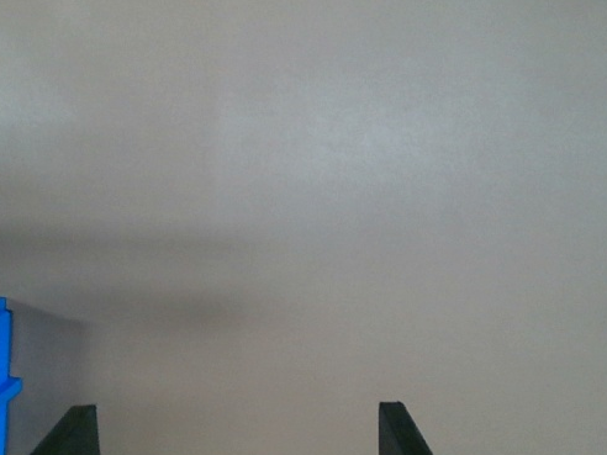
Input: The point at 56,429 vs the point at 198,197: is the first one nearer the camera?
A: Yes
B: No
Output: A: Yes
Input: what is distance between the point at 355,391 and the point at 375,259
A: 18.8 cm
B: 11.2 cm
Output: A: 18.8 cm
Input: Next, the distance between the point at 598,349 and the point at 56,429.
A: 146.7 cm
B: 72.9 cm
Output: B: 72.9 cm
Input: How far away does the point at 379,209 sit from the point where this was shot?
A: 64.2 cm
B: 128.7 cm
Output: A: 64.2 cm
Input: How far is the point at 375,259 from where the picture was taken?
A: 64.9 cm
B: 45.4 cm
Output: A: 64.9 cm
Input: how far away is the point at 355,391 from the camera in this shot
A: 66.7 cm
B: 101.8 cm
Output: A: 66.7 cm
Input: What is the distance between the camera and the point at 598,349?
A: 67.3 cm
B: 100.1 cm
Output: A: 67.3 cm
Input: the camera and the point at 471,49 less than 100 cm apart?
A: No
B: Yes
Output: B: Yes
